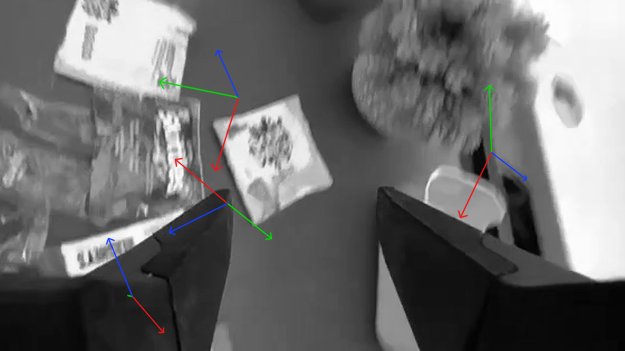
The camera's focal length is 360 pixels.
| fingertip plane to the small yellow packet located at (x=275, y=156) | 16.6 centimeters |
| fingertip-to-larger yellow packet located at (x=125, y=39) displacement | left by 10.9 centimeters, then up by 3.9 centimeters, then forward by 16.2 centimeters |
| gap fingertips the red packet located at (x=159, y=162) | 14.9 centimeters |
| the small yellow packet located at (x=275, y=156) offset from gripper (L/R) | left by 0.5 centimeters |
